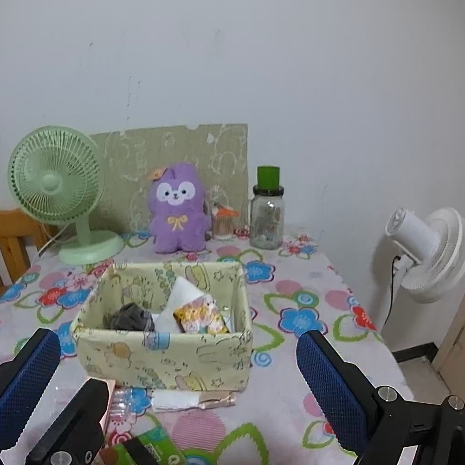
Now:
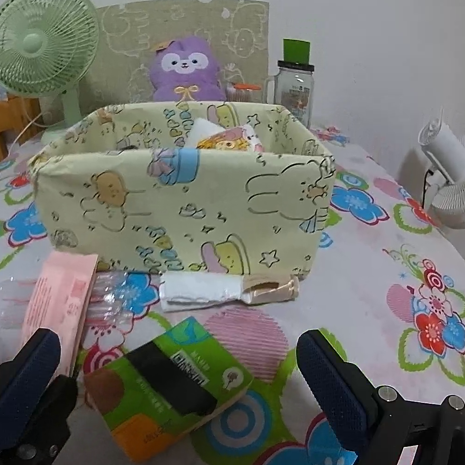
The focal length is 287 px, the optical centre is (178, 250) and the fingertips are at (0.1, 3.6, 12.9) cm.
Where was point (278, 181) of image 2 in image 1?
[214, 348]
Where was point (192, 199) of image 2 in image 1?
[167, 356]
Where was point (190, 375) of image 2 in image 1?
[153, 456]
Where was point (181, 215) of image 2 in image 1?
[162, 363]
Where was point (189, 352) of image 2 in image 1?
[154, 445]
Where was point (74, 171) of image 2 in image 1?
[101, 340]
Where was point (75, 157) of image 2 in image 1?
[101, 332]
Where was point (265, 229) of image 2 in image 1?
[212, 369]
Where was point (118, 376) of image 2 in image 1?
[116, 452]
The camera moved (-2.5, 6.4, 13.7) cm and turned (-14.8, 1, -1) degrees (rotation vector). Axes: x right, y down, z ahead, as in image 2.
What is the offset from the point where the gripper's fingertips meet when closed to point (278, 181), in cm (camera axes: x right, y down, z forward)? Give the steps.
In image 1: (214, 348)
Lens distortion: too large to triangulate
Estimated depth ≈ 14.8 cm
Right of the camera ≈ 5.6 cm
Down from the camera ≈ -3.8 cm
Offset = (right, down, depth) - fingertips = (5.6, -3.8, 14.8) - (0.1, 3.6, 12.9) = (5.5, -7.4, 1.9) cm
Would the fingertips close on that exact spot? no
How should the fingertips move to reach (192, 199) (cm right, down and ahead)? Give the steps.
In image 1: (167, 356)
Lens distortion: too large to triangulate
Estimated depth ≈ 16.3 cm
Right of the camera = (x - centre x) · depth / focal length = (192 - 178) · 16.3 / 287 = 0.8 cm
Down from the camera = (y - centre y) · depth / focal length = (199 - 250) · 16.3 / 287 = -2.9 cm
Offset = (right, down, depth) - fingertips = (0.8, -2.9, 16.3) - (0.1, 3.6, 12.9) = (0.7, -6.5, 3.4) cm
Would the fingertips close on that exact spot? no
